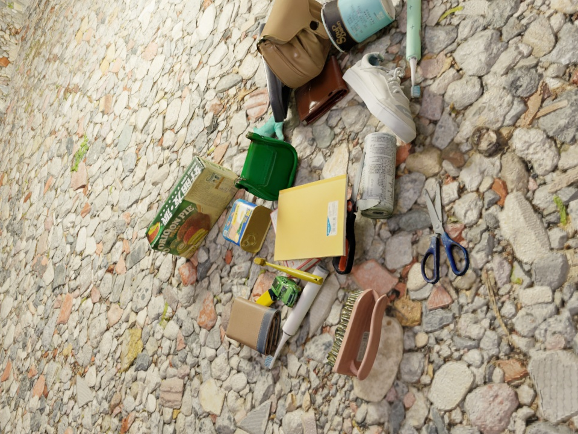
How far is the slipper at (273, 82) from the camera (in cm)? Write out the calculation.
Edge pixels: (265, 24), (280, 122)
Physical span parallel to the image plane ≈ 22.1 cm
Span in pixels = √((280 − 265)² + (122 − 24)²) = 99 px
Focal length ≈ 550 px
Distance from the camera = focal length × physical span ÷ span in pixels = 550 × 22.1 ÷ 99 = 122.8 cm
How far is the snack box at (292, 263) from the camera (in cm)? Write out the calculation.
Edge pixels: (271, 213), (316, 265)
Physical span parallel to the image plane ≈ 13.7 cm
Span in pixels = √((316 − 271)² + (265 − 213)²) = 69 px
Distance from the camera = focal length × physical span ÷ span in pixels = 550 × 13.7 ÷ 69 = 109.2 cm
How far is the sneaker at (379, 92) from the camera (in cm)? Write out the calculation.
Edge pixels: (356, 62), (416, 136)
Physical span parallel to the image plane ≈ 17.1 cm
Span in pixels = √((416 − 356)² + (136 − 62)²) = 95 px
Distance from the camera = focal length × physical span ÷ span in pixels = 550 × 17.1 ÷ 95 = 99.0 cm
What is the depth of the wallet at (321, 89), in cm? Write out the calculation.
Edge pixels: (341, 71), (298, 115)
Physical span parallel to the image plane ≈ 13.0 cm
Span in pixels = √((341 − 298)² + (115 − 71)²) = 62 px
Distance from the camera = focal length × physical span ÷ span in pixels = 550 × 13.0 ÷ 62 = 115.3 cm
